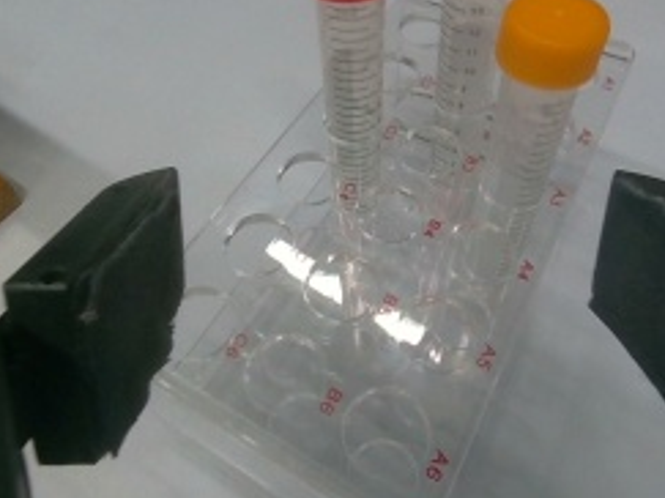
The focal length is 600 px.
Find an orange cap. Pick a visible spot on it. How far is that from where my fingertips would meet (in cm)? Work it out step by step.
Where the fingertips would meet: pixel (377, 209), depth ≈ 11.2 cm
Orange cap: pixel (554, 28), depth ≈ 11.5 cm
Forward = object depth − fingertip depth = 11.5 − 11.2 = 0.3 cm
Right of the fingertips ≈ 3.5 cm
Down from the fingertips ≈ -3.5 cm
Distance = √(forward² + right² + down²) = √(0.3² + 3.5² + (-3.5)²) = 5.0 cm
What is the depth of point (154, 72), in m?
0.299
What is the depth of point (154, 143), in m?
0.268
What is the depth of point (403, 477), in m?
0.112
